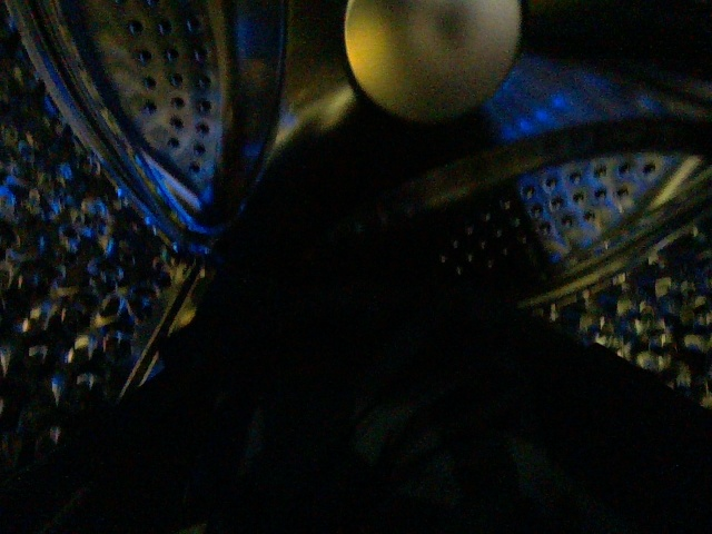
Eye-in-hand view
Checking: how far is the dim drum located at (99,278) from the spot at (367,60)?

21.1 cm

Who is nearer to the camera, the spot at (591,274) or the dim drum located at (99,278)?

the dim drum located at (99,278)

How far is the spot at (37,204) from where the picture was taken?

25.9 cm

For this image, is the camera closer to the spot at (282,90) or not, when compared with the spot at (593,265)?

yes

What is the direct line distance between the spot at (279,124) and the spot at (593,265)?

27.9 cm

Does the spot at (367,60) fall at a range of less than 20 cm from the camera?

no

